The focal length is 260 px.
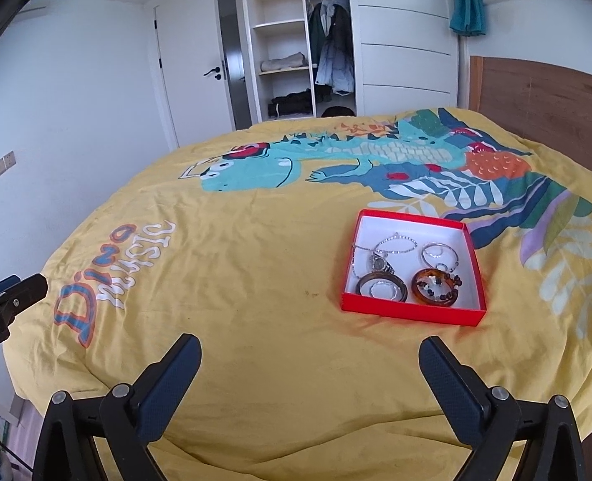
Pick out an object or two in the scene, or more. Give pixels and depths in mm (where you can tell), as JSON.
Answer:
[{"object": "yellow dinosaur bedspread", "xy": [263, 270], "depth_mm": 419}, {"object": "wardrobe", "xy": [304, 49]}, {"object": "red box", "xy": [413, 308], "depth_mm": 292}]

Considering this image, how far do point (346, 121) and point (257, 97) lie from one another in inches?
27.32

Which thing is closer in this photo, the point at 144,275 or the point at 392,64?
the point at 144,275

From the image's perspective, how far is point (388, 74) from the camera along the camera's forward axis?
1.35m

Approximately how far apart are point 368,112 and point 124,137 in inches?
75.19

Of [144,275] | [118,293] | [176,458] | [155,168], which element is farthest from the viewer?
[155,168]

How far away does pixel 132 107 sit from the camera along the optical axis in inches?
67.66

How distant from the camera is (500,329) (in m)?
0.25

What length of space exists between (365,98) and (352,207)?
1.32 metres

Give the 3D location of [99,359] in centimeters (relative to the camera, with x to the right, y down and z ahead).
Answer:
(-31.9, 17.9, 28.9)

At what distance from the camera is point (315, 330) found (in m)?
0.31

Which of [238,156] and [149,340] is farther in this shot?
[238,156]

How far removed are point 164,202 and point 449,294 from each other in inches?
29.35

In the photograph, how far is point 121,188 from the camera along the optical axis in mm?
1005

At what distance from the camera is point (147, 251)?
0.51m

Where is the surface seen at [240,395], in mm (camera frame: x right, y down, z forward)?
(-66, 174, 250)

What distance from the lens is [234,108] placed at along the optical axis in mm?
1882

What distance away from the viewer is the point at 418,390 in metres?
0.22
